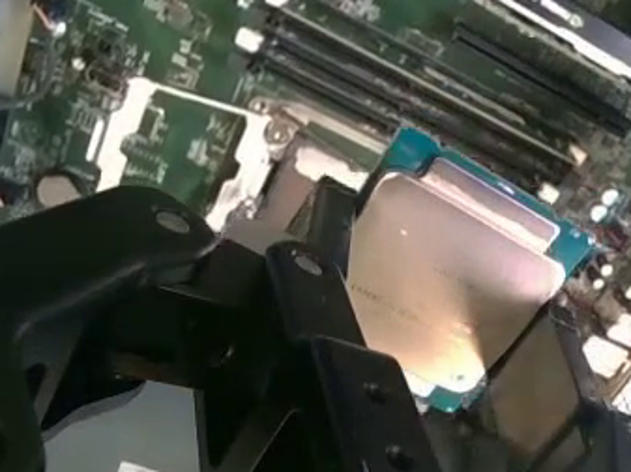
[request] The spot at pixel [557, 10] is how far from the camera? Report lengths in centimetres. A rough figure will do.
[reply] It's roughly 24 cm from the lens.
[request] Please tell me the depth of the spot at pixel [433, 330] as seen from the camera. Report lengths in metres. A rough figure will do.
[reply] 0.15 m or so.
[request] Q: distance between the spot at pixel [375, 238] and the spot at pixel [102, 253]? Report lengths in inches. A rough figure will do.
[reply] 2 in or so.
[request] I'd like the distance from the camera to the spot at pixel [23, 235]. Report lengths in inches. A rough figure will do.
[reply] It's roughly 4 in from the lens.
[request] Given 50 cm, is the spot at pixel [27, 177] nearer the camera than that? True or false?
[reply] True
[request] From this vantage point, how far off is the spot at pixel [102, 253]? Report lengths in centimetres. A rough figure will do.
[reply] I'd estimate 10 cm.
